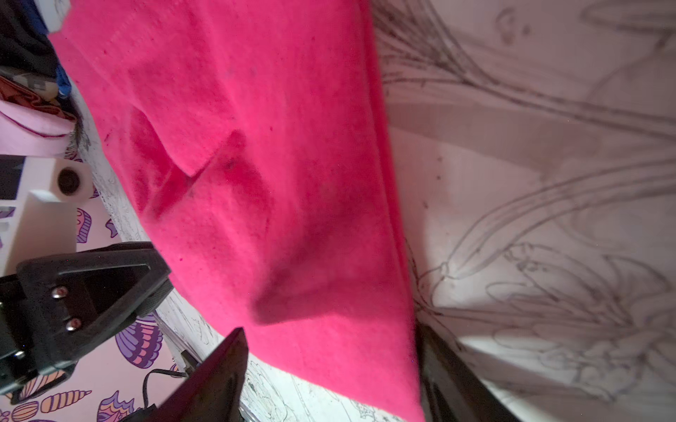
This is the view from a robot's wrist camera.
- Is the crimson cloth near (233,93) still farther away than 2 centimetres along the line the tool tip is pointing? True or false?
= true
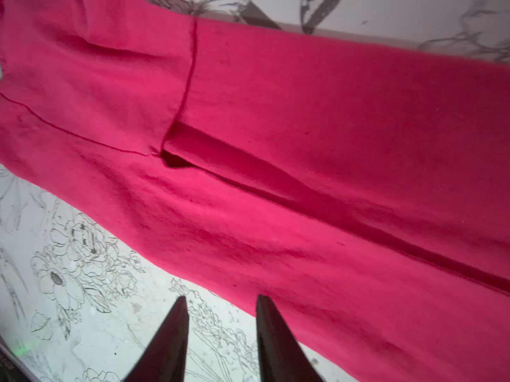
- Is the crimson cloth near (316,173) still farther away than 9.6 centimetres along the line the tool tip is pointing? True or false?
= false
